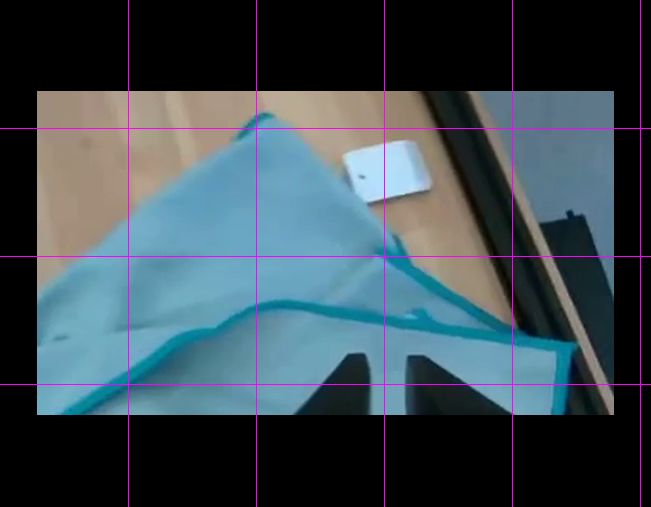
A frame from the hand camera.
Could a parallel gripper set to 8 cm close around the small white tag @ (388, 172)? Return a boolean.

True

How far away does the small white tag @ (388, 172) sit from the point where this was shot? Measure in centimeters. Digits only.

32

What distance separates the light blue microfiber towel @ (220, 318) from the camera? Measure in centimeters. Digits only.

29

